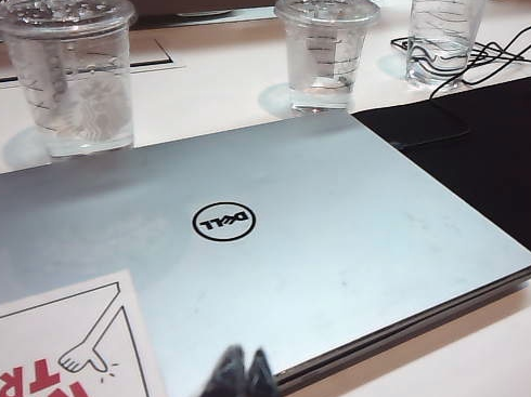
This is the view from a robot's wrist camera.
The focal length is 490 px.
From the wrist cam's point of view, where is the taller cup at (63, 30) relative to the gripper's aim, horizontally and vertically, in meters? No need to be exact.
0.14 meters to the left / 0.00 meters up.
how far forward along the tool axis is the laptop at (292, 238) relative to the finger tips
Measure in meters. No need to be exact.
0.18 meters.
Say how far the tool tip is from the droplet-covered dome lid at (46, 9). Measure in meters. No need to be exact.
0.32 meters.
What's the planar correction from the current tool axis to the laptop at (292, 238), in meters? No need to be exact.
0.01 meters to the right / 0.11 meters down.
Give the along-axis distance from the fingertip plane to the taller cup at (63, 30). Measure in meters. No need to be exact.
0.25 meters.
